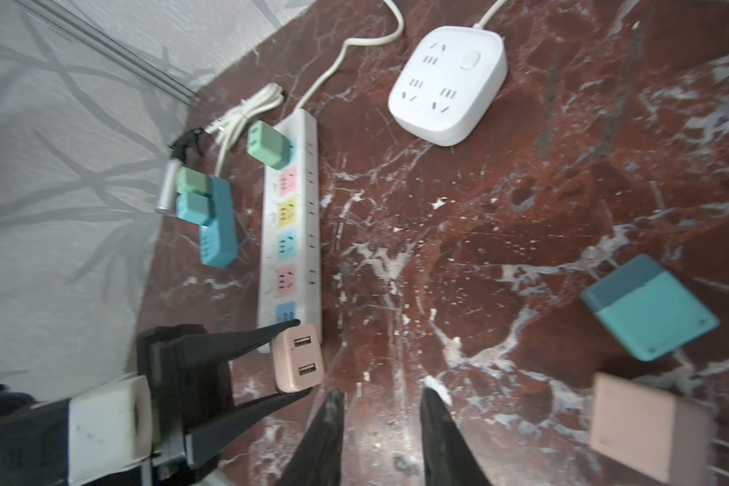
[request] In image pixels, stepping by dx = x of the white power strip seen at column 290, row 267 minus x of the teal plug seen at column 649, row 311 moves you which way, right or left?
[reply] left
[request] Would turning the camera to the right make the teal plug drift toward the edge of the frame?
[reply] no
[request] If the square white socket block seen at column 455, row 71 and the teal plug were slid sideways until both sat on one line of sight from the camera, which would be hidden behind the other, the square white socket block seen at column 455, row 71 or the teal plug?
[reply] the square white socket block
[request] Moving the square white socket block seen at column 455, row 71 only sideways to close the gap with the white power strip, does it go right or left?
[reply] left
[request] If a sensor reports each object's distance from the lens in meters, which reading would be higher, the square white socket block seen at column 455, row 71 or the teal plug?
[reply] the square white socket block
[request] With scissors working up from the picture's bottom, which of the square white socket block seen at column 455, row 71 or the teal plug do they reach first?
[reply] the teal plug
